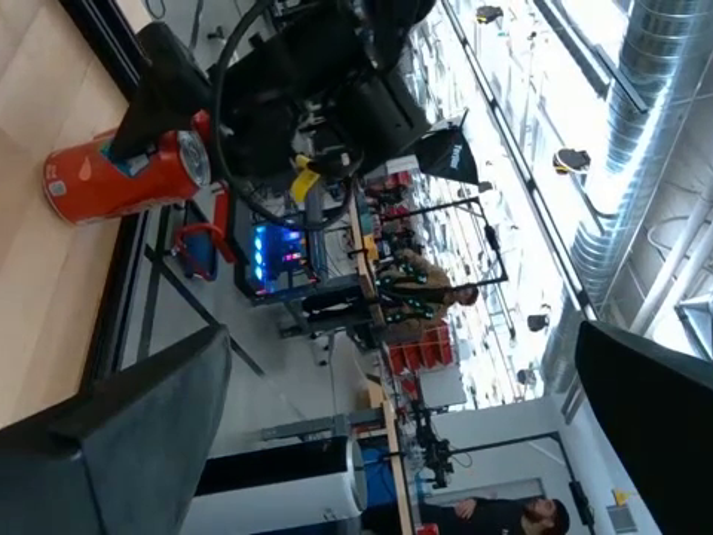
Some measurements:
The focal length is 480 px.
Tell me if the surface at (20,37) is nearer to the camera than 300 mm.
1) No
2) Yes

1

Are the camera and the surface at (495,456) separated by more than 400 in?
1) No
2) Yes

1

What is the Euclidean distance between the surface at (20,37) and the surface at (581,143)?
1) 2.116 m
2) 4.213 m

2

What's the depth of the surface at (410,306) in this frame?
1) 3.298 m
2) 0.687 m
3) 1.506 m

1

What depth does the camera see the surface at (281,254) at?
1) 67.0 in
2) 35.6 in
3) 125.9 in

3

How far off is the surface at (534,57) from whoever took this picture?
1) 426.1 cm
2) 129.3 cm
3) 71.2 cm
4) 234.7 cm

1

